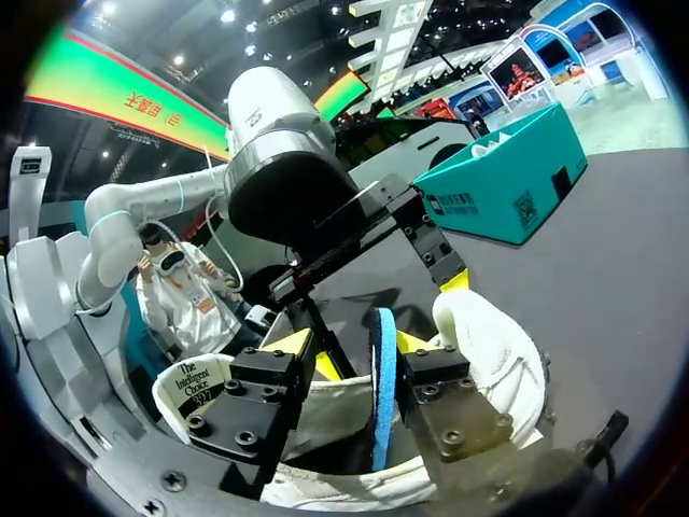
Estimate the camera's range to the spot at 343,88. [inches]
Close to 221.8in.

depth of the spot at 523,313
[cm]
Depth: 17.3cm.

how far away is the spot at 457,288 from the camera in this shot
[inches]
4.7in.

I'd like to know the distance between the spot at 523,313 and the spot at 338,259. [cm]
My estimate is 19.2cm.

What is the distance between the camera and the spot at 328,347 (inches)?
Its depth is about 6.0in.

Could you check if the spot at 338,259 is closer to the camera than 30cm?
Yes

